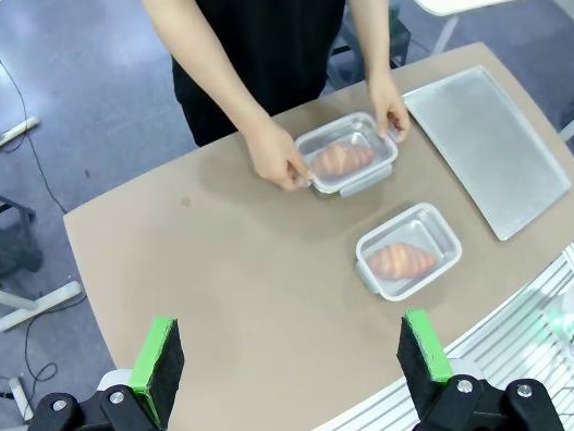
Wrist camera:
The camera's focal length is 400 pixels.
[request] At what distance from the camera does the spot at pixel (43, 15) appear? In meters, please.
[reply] About 2.157 meters.
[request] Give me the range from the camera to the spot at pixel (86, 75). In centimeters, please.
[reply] Maybe 196.6 centimeters.
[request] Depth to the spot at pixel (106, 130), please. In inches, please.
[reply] Maybe 72.7 inches.
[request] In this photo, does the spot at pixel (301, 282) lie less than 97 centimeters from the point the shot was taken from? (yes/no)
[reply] Yes
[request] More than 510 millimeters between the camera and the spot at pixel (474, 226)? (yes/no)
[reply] Yes
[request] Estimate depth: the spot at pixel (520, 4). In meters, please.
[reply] Around 2.430 meters.
